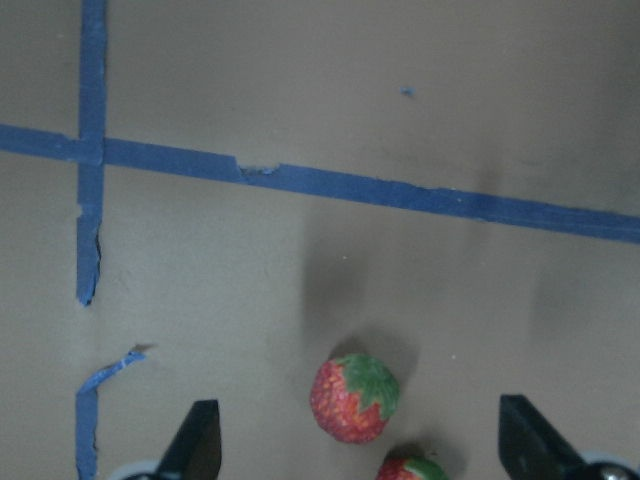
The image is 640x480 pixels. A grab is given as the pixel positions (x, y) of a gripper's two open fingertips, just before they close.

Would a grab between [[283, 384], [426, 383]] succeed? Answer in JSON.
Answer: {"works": true}

